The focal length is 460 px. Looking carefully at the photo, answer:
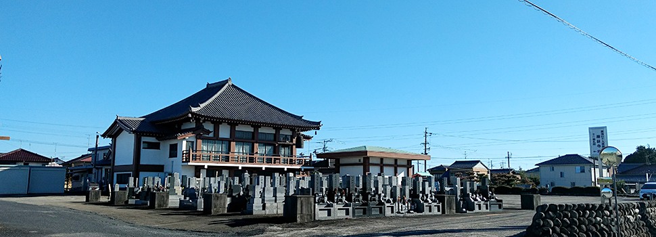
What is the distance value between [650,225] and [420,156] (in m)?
28.1

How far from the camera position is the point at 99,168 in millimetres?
41969

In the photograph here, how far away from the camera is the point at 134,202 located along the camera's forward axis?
76.9ft

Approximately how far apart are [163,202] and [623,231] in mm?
17470

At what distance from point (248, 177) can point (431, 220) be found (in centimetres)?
989

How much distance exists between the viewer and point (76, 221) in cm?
1391

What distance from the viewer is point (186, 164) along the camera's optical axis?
106 feet

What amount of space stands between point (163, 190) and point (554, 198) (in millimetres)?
27904

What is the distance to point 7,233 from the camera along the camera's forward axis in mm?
10602

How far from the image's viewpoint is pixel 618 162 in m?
10.3

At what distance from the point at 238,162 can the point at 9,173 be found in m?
17.6

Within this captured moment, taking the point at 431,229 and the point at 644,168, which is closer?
the point at 431,229

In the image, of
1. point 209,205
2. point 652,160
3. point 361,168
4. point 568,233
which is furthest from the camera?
point 652,160

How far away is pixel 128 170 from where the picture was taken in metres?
34.4

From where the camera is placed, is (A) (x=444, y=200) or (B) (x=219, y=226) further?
(A) (x=444, y=200)

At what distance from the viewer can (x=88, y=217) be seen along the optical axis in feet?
51.5

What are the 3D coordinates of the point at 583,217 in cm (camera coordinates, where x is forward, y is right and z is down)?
(1030, 572, 222)

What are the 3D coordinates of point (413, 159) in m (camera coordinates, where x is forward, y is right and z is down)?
(39.88, 7.43, 3.55)

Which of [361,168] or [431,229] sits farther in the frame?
[361,168]

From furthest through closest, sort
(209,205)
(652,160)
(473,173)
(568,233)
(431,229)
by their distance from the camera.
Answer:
(652,160) > (473,173) > (209,205) > (431,229) > (568,233)

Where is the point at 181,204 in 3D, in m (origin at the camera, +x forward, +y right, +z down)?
(19.88, -6.34, 3.70)

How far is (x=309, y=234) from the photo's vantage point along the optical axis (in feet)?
37.6

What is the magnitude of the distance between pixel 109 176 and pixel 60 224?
86.4 ft
